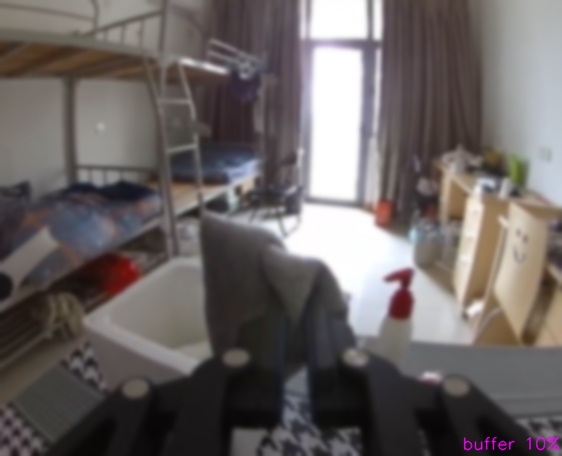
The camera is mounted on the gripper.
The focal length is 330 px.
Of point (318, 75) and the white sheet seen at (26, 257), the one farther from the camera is point (318, 75).
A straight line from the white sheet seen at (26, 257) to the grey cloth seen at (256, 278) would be 28.6 centimetres long.
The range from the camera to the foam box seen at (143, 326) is 35.0 centimetres.
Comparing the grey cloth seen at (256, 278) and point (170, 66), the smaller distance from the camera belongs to the grey cloth seen at (256, 278).
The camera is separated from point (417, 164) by 298.8 centimetres.
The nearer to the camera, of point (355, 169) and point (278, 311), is point (278, 311).
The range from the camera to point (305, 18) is 342.0 centimetres.
